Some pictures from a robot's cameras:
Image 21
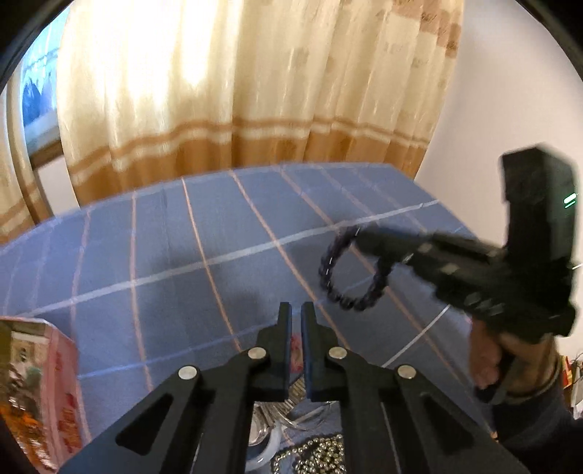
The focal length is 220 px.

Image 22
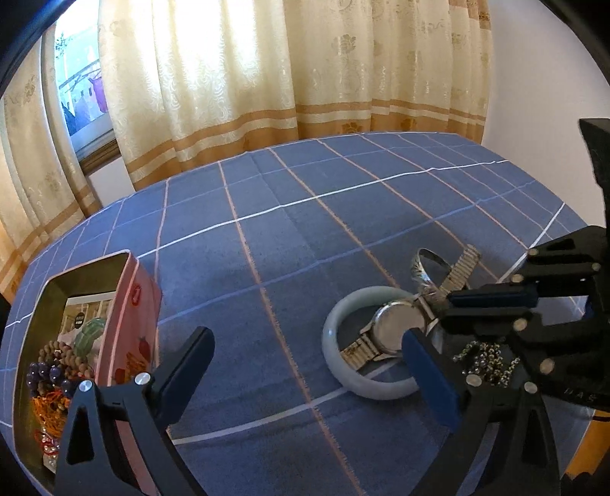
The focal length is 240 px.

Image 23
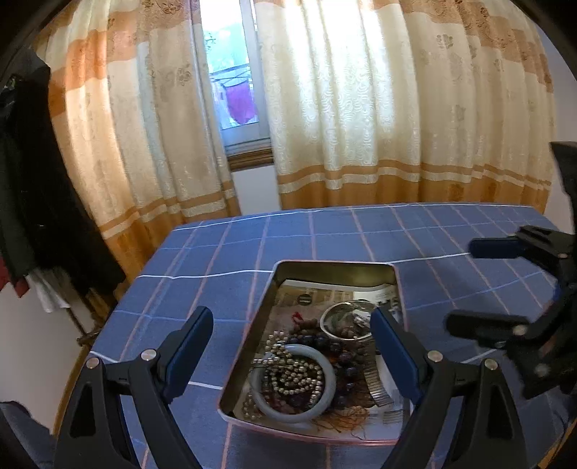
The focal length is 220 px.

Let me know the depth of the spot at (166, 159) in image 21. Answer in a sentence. The spot at (166, 159) in image 21 is at a depth of 21.8 in.
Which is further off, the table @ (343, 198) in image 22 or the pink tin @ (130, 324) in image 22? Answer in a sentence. Of the pair the table @ (343, 198) in image 22 and the pink tin @ (130, 324) in image 22, the one farther out is the table.
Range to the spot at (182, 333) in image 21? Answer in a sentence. Looking through the camera, the spot at (182, 333) in image 21 is about 7.0 in away.
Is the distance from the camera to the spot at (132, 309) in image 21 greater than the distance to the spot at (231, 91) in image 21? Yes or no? no
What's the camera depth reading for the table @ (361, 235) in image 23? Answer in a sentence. Looking through the camera, the table @ (361, 235) in image 23 is about 15.2 in away.
